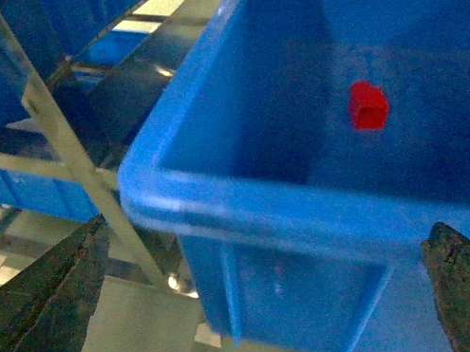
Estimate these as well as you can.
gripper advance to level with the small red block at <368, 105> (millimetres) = 294
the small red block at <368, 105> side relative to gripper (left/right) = right
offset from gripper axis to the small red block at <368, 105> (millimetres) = right 132, down 96
